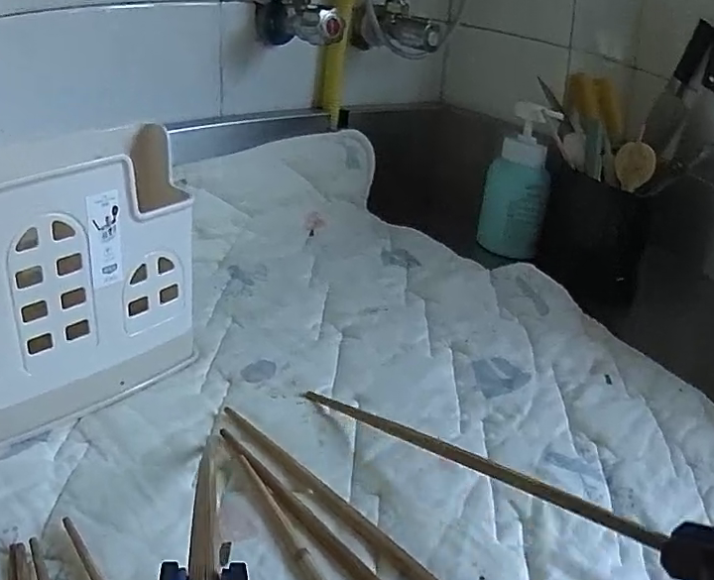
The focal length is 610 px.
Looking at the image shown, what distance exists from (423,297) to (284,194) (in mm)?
167

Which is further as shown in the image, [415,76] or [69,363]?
[415,76]

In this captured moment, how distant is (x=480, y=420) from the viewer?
0.359 m

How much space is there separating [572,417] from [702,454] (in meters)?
0.105

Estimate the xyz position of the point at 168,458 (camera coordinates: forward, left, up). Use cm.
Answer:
(29.0, 9.5, -8.5)

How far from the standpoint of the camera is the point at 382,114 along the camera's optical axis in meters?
0.643

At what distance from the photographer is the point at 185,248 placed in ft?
1.127

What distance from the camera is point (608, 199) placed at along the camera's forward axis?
0.554m

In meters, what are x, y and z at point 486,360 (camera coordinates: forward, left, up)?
(0.419, -0.091, -0.045)

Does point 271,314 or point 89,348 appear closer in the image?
point 89,348

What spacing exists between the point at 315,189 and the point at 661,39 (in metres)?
0.566

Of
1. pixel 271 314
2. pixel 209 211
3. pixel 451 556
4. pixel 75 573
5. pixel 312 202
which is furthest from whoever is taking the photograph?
pixel 312 202

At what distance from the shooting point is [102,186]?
27.9 centimetres

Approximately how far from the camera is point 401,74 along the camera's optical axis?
0.675m

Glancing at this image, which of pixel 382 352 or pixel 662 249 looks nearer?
pixel 382 352

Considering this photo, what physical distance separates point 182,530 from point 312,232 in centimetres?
37.6

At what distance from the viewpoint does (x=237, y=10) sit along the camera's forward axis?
49.6cm

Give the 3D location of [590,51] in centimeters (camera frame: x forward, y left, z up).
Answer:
(63.9, -28.1, 28.5)

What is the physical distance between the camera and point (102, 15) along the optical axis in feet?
1.344

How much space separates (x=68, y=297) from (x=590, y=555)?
0.972 ft

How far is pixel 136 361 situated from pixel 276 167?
0.267 meters

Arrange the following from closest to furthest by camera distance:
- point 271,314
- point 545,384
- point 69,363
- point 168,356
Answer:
point 69,363 → point 168,356 → point 545,384 → point 271,314

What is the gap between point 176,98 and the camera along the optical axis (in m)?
0.487
